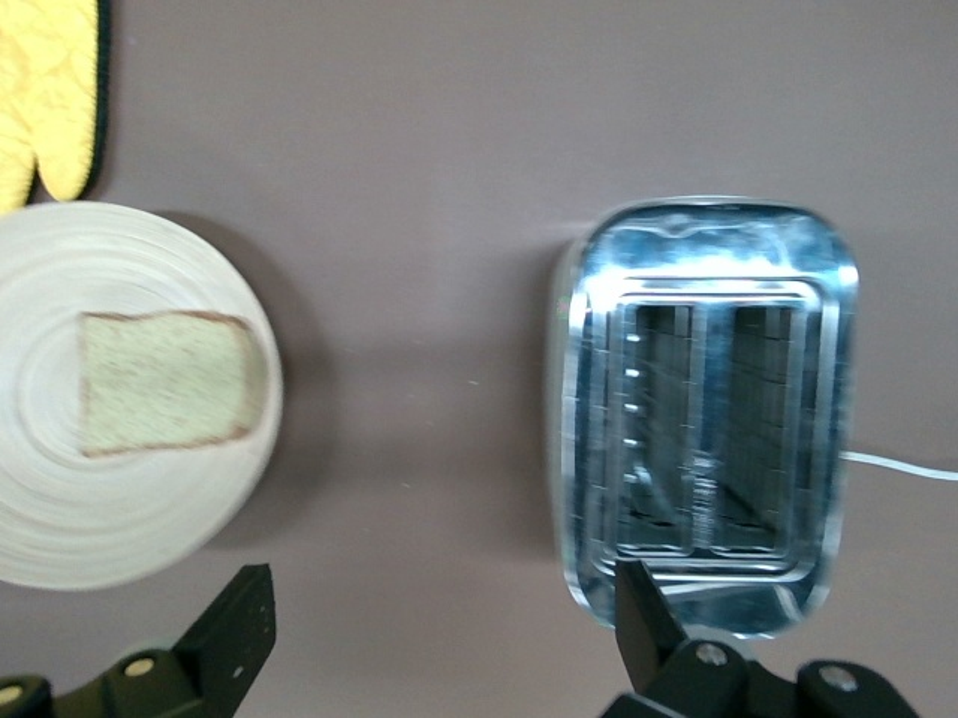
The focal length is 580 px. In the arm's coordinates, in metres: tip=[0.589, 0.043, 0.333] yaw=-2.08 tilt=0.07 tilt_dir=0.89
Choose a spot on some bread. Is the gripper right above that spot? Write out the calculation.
Bread: pixel (174, 380)
Where the gripper would land: (494, 390)
Gap right in the picture ≈ -0.269 m
Gap up in the picture ≈ 0.014 m
Picture right, in the arm's axes = (cos(yaw), sin(yaw)) = (cos(-2.08), sin(-2.08)) = (-0.487, -0.873)
Picture up, in the arm's axes = (-sin(yaw), cos(yaw)) = (0.873, -0.487)
Move = gap right * picture right + gap up * picture up = -0.269 * (-0.487, -0.873) + 0.014 * (0.873, -0.487) = (0.143, 0.228) m
Target = tip + move = (0.589, 0.043) + (0.143, 0.228) = (0.732, 0.271) m
Length of the move = sqrt(0.143^2 + 0.228^2) = 0.269 m
Lined up (within 0.02 m)? 0.269 >= 0.02, so no
